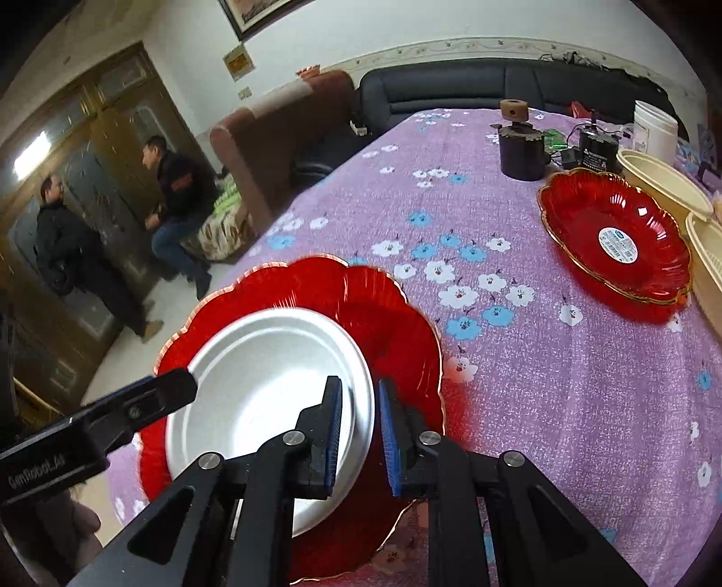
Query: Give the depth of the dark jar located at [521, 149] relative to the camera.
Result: About 22.4 cm.
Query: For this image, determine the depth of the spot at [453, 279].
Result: About 19.6 cm.
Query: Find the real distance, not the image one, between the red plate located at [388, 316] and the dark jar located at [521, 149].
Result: About 25.5 cm.
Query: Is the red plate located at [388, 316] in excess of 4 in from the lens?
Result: Yes.
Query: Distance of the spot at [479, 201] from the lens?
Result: About 24.5 cm.
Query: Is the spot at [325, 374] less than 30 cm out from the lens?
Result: Yes.
